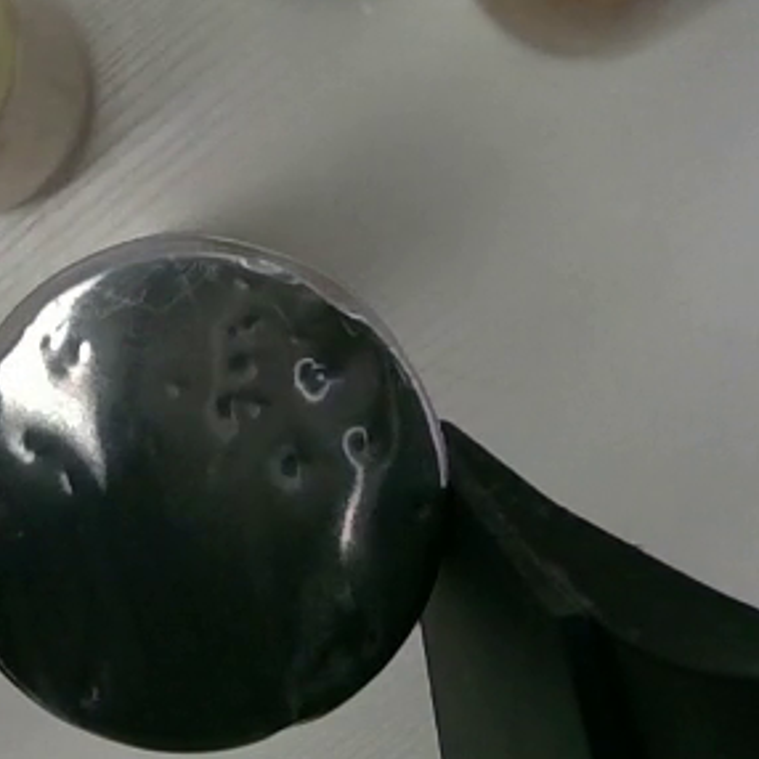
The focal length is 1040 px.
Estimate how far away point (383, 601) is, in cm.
11.3
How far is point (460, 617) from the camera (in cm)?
11.3
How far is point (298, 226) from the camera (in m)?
0.262
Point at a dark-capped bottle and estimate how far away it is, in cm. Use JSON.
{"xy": [184, 548], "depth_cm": 11.1}
